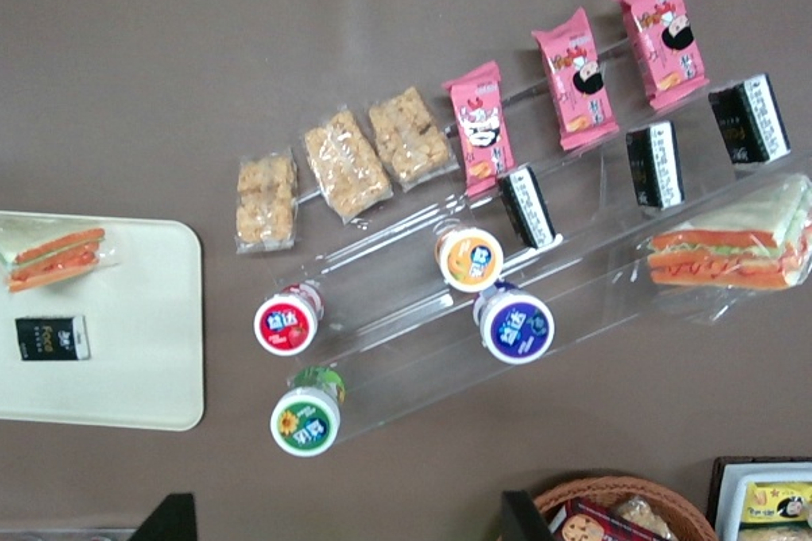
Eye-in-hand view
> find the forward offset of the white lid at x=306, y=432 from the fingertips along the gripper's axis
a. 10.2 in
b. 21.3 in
a
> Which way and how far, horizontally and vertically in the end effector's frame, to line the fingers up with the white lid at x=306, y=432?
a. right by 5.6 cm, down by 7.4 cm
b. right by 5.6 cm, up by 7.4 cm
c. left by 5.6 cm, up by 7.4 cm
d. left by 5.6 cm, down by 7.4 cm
d
